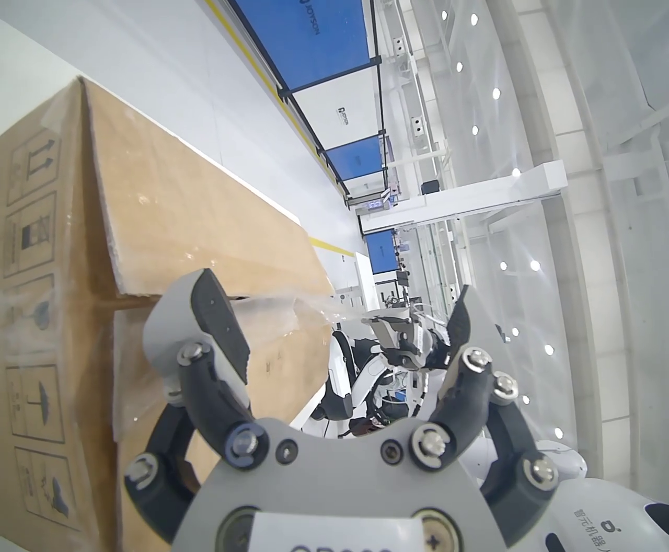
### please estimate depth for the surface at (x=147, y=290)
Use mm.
~117 mm

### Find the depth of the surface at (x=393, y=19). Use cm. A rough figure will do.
~418 cm

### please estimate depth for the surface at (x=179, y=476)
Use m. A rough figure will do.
~0.07 m

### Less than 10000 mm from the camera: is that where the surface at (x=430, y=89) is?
yep

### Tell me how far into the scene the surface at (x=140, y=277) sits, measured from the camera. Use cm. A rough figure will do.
~12 cm

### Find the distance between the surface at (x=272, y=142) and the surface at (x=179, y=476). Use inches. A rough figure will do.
~104 in

